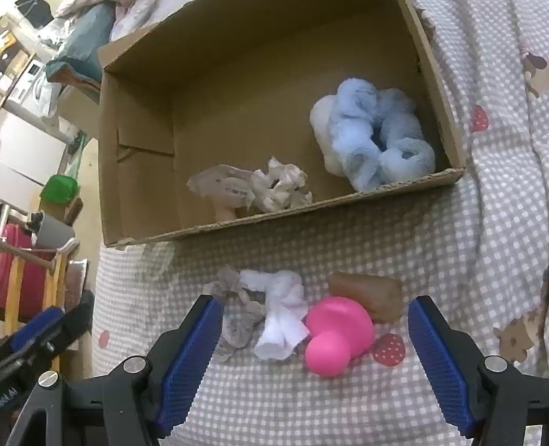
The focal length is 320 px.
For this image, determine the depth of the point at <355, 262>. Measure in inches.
8 inches.
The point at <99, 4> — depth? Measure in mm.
556 millimetres.
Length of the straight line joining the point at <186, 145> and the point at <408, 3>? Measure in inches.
11 inches.
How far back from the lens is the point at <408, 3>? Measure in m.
0.14 metres.
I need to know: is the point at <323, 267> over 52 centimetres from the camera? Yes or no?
No.
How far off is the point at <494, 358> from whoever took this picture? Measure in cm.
7 centimetres.
